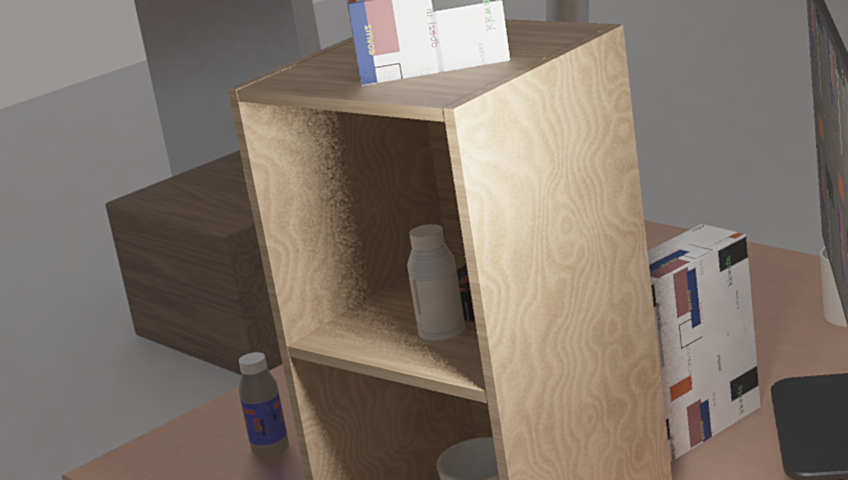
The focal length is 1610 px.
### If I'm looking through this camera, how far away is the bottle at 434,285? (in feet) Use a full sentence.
The estimated depth of the bottle at 434,285 from the camera is 4.7 ft.

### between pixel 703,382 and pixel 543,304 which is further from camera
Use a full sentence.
For pixel 703,382 versus pixel 543,304, the deeper object is pixel 703,382.

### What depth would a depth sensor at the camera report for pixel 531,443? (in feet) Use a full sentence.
Pixel 531,443 has a depth from the camera of 4.6 ft.

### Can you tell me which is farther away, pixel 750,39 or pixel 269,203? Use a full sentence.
Of the pair pixel 750,39 and pixel 269,203, the one farther out is pixel 750,39.

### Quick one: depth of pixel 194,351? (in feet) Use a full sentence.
From the viewpoint of this photo, pixel 194,351 is 12.5 ft away.

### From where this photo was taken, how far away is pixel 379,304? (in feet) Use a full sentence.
In this image, the depth of pixel 379,304 is roughly 5.1 ft.

